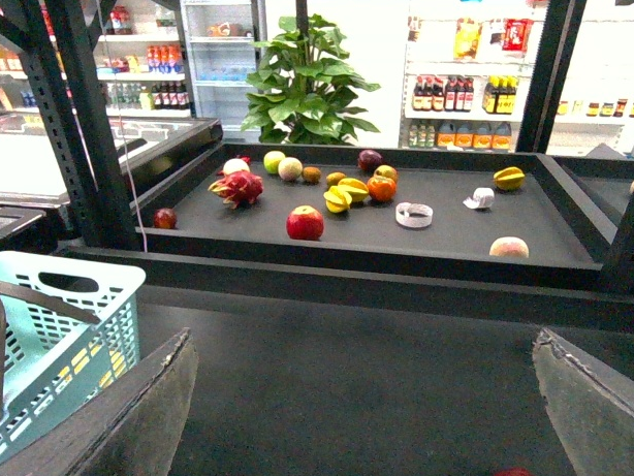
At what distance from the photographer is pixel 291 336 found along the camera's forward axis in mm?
756

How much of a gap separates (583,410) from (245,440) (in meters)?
0.580

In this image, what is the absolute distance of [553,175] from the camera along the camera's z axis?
1186 mm

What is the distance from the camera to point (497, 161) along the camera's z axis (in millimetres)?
1380

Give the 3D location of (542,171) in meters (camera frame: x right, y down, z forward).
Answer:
(0.703, -0.206, 1.268)

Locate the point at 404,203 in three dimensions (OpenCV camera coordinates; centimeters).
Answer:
(24.2, -9.4, 113.9)

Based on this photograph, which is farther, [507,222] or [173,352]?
[507,222]

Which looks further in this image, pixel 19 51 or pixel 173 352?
pixel 19 51

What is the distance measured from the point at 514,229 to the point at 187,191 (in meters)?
0.970

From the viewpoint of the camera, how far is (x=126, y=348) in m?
0.605

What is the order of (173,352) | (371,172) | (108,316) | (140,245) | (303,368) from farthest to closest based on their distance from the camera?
(371,172), (140,245), (303,368), (108,316), (173,352)

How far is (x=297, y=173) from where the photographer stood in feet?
4.531

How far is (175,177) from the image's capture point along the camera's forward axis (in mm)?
1279

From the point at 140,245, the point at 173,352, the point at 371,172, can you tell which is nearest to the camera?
the point at 173,352

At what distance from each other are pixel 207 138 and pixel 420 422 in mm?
1353

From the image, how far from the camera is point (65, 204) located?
3.137 feet

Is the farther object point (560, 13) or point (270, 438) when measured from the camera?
point (560, 13)

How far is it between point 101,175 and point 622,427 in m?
0.985

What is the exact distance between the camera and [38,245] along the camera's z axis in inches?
36.23

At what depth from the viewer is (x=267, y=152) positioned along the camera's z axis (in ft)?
5.159

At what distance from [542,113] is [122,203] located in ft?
5.092

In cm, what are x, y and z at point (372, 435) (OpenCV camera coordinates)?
(7.9, 28.2, 57.9)

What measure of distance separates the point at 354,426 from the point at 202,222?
0.750 metres
